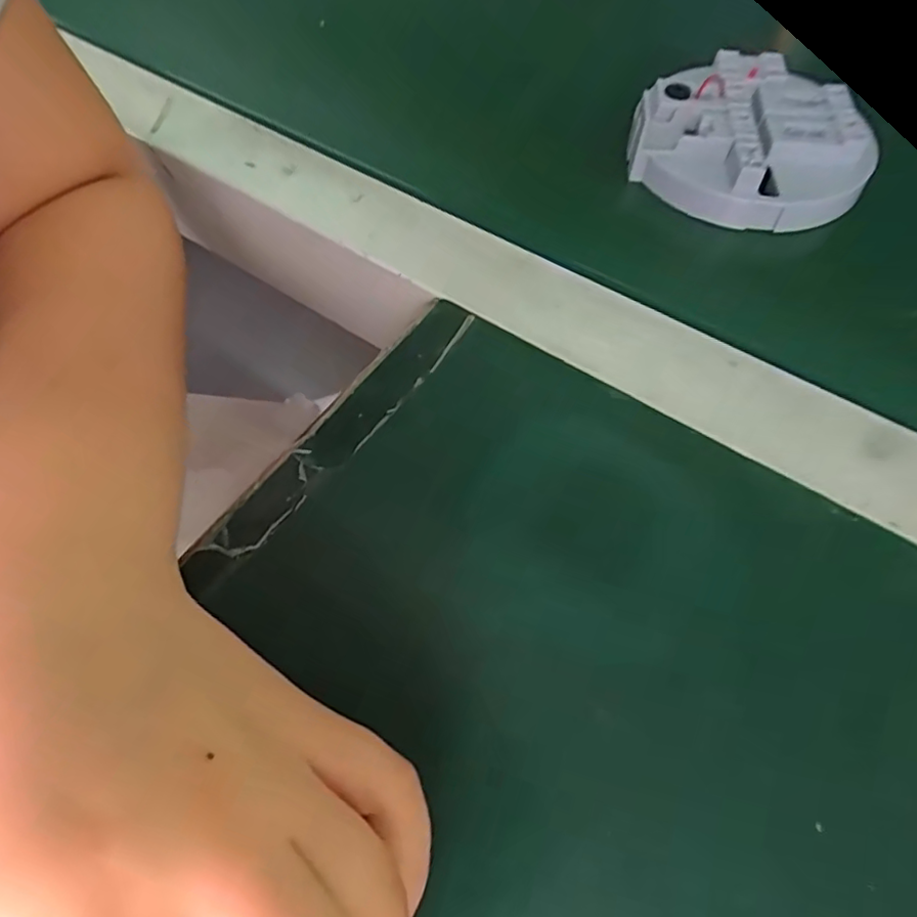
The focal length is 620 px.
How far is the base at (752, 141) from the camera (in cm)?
26.4
